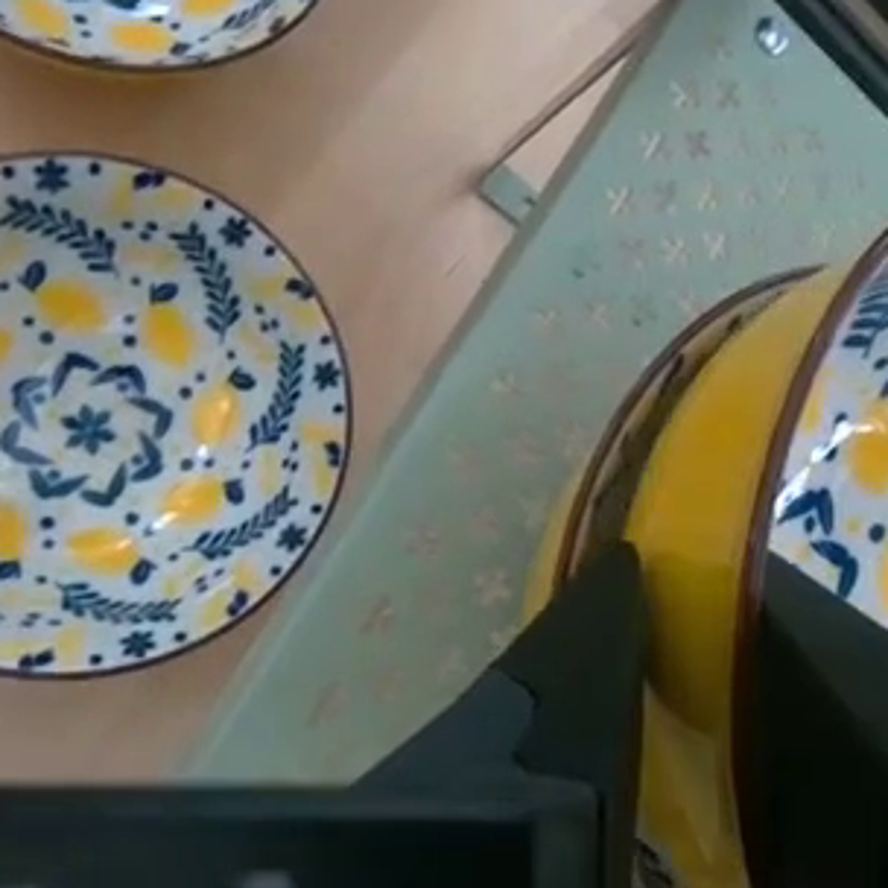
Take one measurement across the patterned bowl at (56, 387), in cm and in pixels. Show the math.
Physical size ≈ 12.0 cm
Edges: (54, 156), (54, 676)
Apparent size = 676 - 156 = 520 px
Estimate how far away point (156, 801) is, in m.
0.034
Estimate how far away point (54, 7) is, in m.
0.265
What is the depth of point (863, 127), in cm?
23.6
